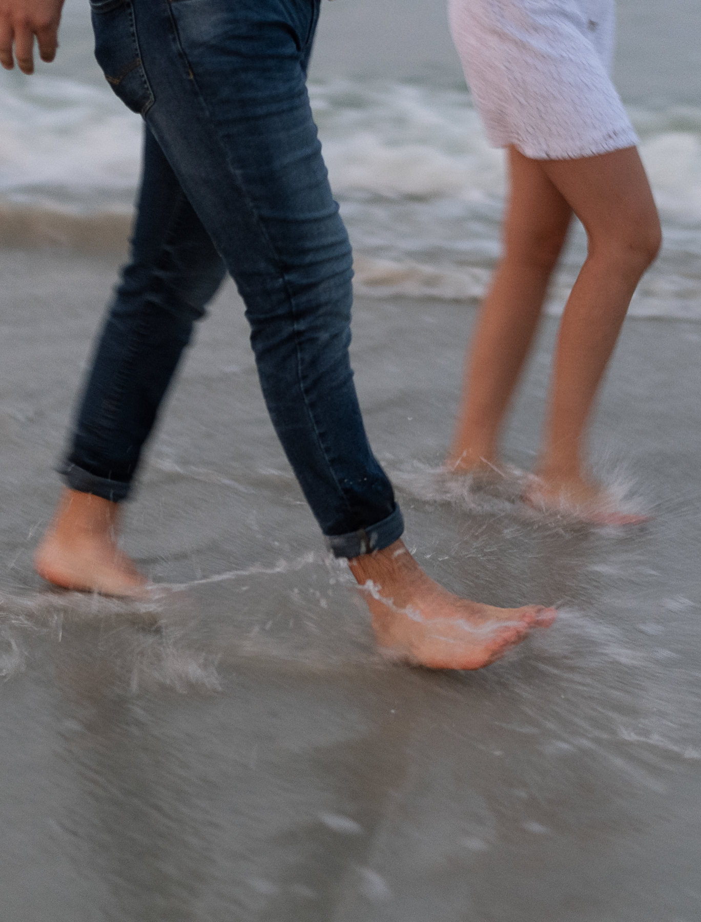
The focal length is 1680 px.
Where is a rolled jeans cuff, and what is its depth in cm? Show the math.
Pixel: (367, 538)
Opposite edges: (330, 550), (403, 524)
Apparent span = √((403 - 330)² + (550 - 524)²) = 77 px
Real span ≈ 11.5 cm
Distance from the camera = focal length × real span / apparent span = 1680 × 11.5 / 77 = 250.9 cm
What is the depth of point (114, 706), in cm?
243.0
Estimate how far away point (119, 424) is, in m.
2.642
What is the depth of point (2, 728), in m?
2.363
